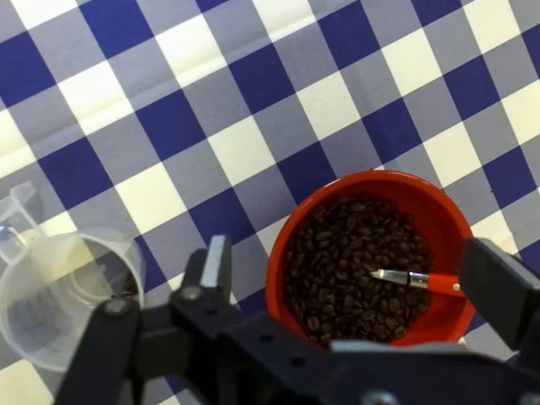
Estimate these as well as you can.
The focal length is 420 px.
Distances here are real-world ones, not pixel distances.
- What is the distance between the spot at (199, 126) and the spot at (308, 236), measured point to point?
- Close to 12.3 cm.
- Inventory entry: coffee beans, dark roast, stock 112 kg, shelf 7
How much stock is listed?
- 112 kg
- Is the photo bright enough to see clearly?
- Yes, it's well lit
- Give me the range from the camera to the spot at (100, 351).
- Estimated at 9.4 cm.
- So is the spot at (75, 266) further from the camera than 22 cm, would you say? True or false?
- true
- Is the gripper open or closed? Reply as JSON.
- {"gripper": "open"}
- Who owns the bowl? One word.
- Unknown
